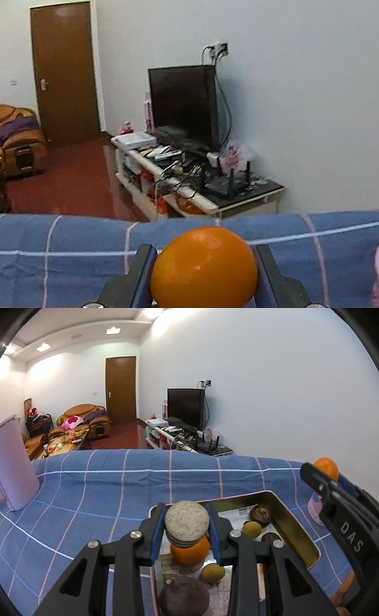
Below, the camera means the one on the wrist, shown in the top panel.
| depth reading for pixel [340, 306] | 0.23 metres. |
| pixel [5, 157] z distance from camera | 2.78 metres. |
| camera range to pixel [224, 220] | 0.29 metres. |
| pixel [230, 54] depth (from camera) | 1.50 metres. |
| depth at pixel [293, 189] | 1.28 metres. |
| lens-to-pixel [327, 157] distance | 1.09 metres. |
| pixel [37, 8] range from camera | 3.54 metres. |
